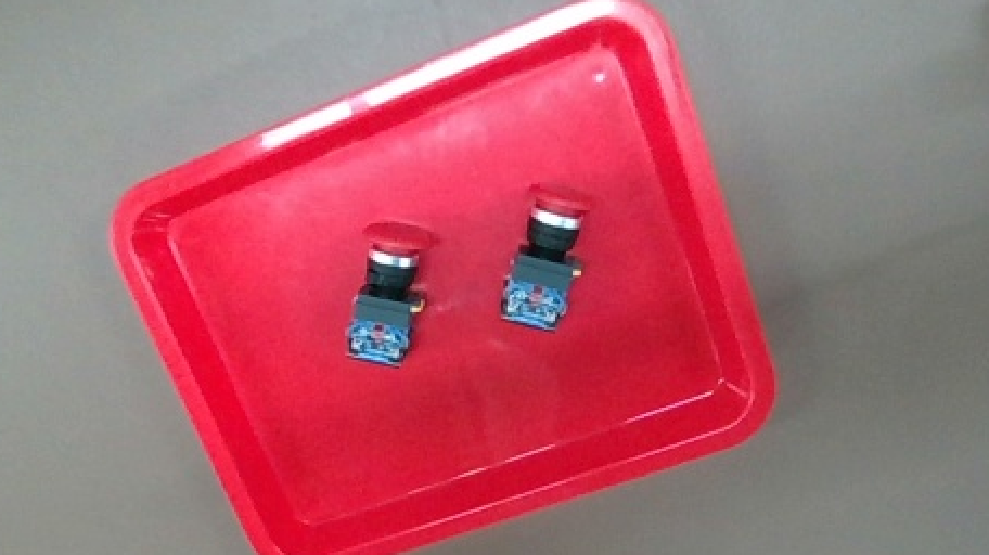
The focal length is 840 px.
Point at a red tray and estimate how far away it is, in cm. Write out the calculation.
Position in the image: (246, 200)
Edges: (188, 415), (720, 196)
Size in pixels = sqrt((720 - 188)^2 + (415 - 196)^2) = 575 px
Physical size: about 32.8 cm
Distance = focal length * physical size / size in pixels = 840 * 32.8 / 575 = 47.9 cm
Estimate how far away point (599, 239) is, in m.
0.490
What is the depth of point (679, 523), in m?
0.533
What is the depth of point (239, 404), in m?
0.529
